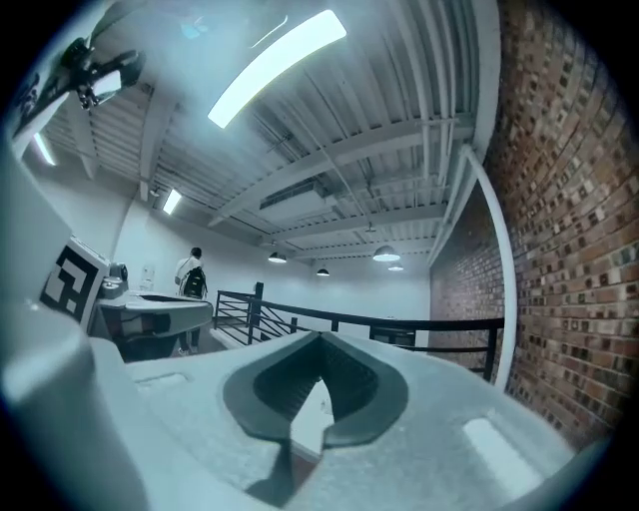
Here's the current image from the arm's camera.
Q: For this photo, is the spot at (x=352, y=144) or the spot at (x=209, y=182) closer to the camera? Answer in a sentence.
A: Between the spot at (x=209, y=182) and the spot at (x=352, y=144), the nearer to the camera turns out to be the spot at (x=352, y=144).
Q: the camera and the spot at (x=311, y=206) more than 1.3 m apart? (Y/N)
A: Y
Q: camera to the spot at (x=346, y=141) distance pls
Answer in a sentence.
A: Measured from the camera, the spot at (x=346, y=141) is 1.59 m away.
